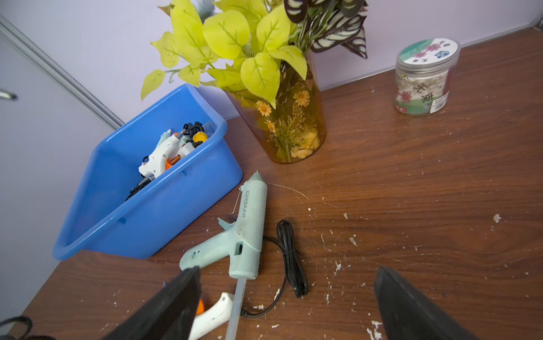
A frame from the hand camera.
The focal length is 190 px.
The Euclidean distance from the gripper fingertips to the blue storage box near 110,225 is 13.2 in.
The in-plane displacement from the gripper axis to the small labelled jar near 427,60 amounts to 8.6 in right and 3.9 in up.
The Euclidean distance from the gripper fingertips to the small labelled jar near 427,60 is 14.2 in.
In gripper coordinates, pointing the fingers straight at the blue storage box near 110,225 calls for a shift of 10.6 in left and 4.5 in down.
